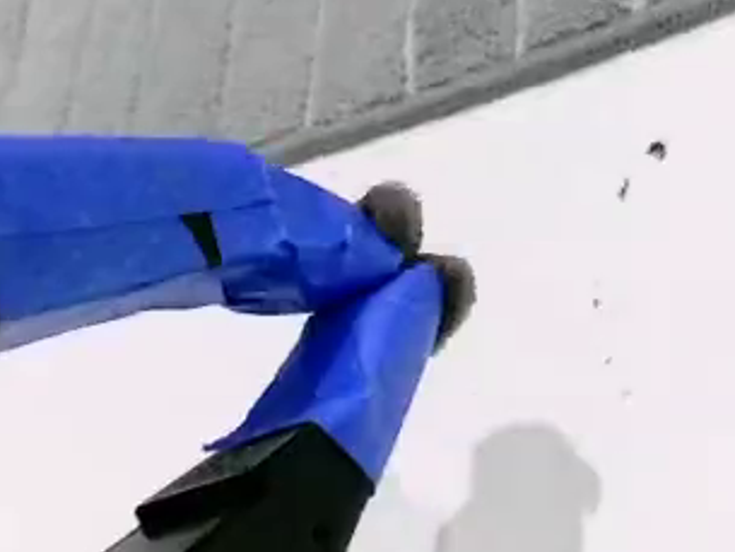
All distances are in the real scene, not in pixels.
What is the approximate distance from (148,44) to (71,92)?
28 millimetres

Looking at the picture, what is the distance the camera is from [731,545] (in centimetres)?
15.6

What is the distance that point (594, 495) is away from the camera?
171mm

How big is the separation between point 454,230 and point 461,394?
0.031 meters

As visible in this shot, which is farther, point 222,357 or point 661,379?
point 222,357

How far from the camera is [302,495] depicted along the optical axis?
0.100m

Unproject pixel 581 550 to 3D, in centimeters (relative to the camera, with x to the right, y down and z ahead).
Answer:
(3.3, 4.2, 17.0)

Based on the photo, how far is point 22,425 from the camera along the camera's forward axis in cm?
25.7

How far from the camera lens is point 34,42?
0.313 m

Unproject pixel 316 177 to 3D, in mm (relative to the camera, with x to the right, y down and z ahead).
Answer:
(-11, -21, 230)

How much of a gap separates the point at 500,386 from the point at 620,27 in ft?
0.223

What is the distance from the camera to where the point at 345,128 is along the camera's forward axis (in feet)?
0.745

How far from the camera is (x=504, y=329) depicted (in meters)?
0.190

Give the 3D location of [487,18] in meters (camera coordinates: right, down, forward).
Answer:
(0.023, -0.051, 0.212)

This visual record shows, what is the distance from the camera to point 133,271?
91 millimetres

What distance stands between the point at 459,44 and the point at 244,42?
2.50 inches

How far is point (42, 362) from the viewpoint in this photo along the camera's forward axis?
26.0cm

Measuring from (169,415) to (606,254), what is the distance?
9.8cm

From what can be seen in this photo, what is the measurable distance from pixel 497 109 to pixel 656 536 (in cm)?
8.5
